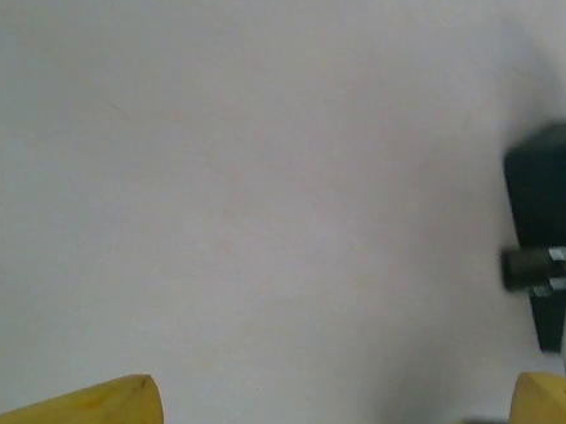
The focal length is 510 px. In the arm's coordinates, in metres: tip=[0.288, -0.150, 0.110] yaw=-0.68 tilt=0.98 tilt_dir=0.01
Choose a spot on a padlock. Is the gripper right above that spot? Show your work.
Padlock: pixel (555, 268)
Spot straight below the gripper: (102, 349)
Offset right in the picture ≈ 0.297 m
Offset up in the picture ≈ 0.022 m
Picture right, in the arm's axes = (cos(yaw), sin(yaw)) = (cos(-0.68), sin(-0.68)) = (0.778, -0.629)
Picture up, in the arm's axes = (-sin(yaw), cos(yaw)) = (0.629, 0.778)
Move = offset right * picture right + offset up * picture up = 0.297 * (0.778, -0.629) + 0.022 * (0.629, 0.778) = (0.245, -0.170) m
New position = tip + move = (0.288, -0.150) + (0.245, -0.170) = (0.533, -0.320) m
Length of the move = sqrt(0.245^2 + (-0.170)^2) = 0.298 m
Lined up (within 0.02 m)? 0.298 >= 0.02, so no
